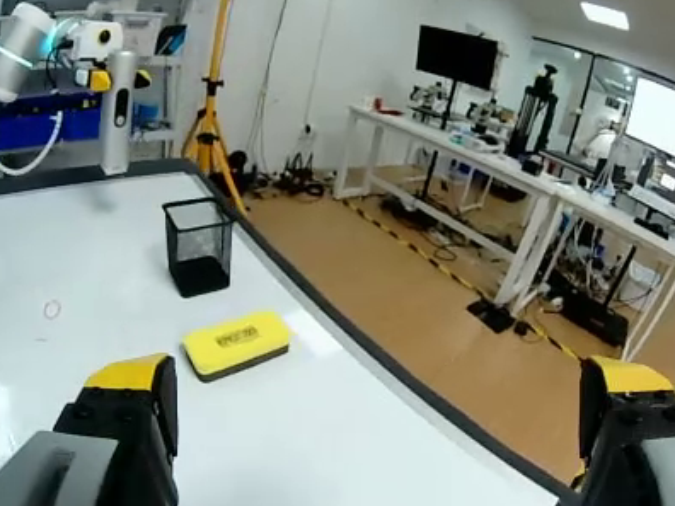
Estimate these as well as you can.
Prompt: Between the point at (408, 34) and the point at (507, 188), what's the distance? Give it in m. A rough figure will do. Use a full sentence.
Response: The estimated distance from the point at (507, 188) to the point at (408, 34) is 2.1 m.

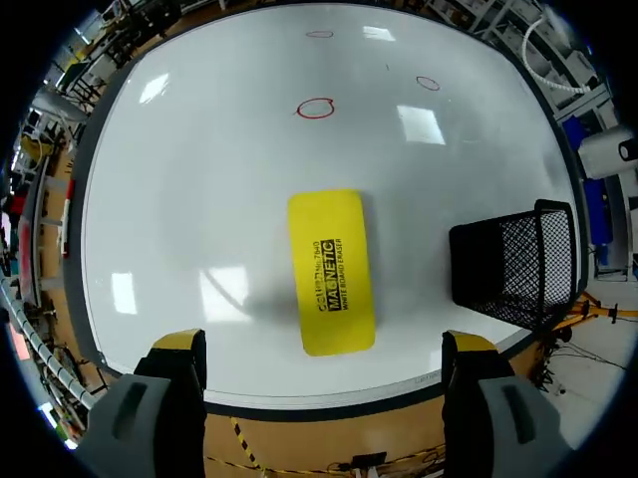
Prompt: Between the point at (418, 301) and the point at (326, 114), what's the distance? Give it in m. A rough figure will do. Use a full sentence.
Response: The estimated distance from the point at (326, 114) to the point at (418, 301) is 0.2 m.

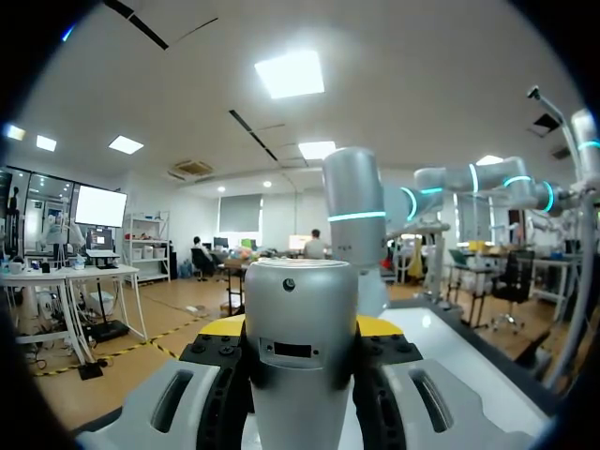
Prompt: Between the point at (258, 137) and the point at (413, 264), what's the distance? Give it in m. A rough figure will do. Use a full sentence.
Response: The estimated distance from the point at (413, 264) to the point at (258, 137) is 3.9 m.

